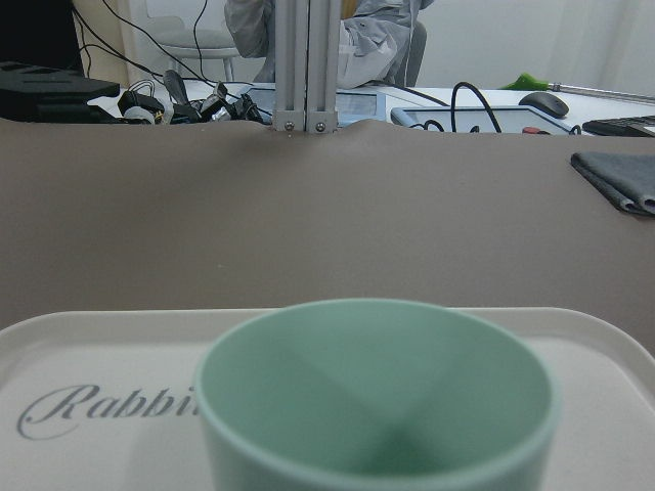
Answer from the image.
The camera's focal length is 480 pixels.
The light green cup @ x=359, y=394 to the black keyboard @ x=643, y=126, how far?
0.804 m.

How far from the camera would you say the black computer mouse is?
1.044 m.

